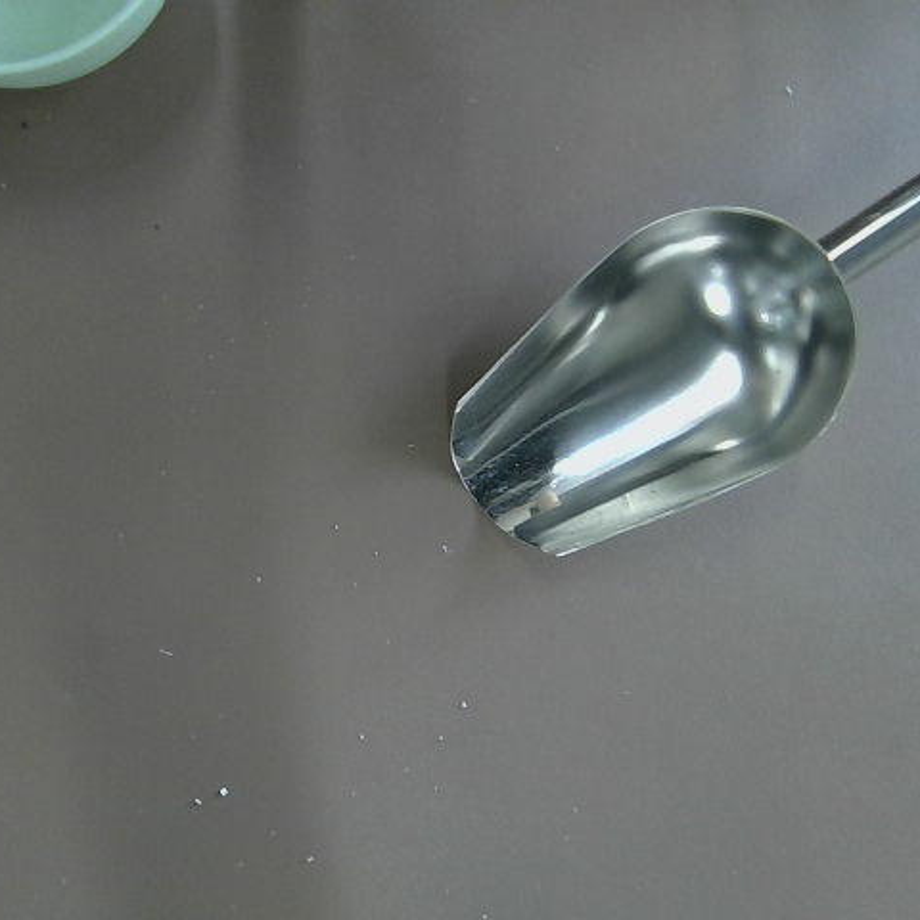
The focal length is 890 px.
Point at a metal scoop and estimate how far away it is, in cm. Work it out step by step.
Position in the image: (692, 363)
Edge pixels: (682, 212), (787, 457)
Apparent size = √((787 - 682)² + (457 - 212)²) = 267 px
True size ≈ 9.6 cm
Depth = focal length · true size / apparent size = 890 · 9.6 / 267 = 32.0 cm
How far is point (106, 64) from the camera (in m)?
0.35
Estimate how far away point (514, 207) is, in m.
0.35
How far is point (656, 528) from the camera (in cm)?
35.2
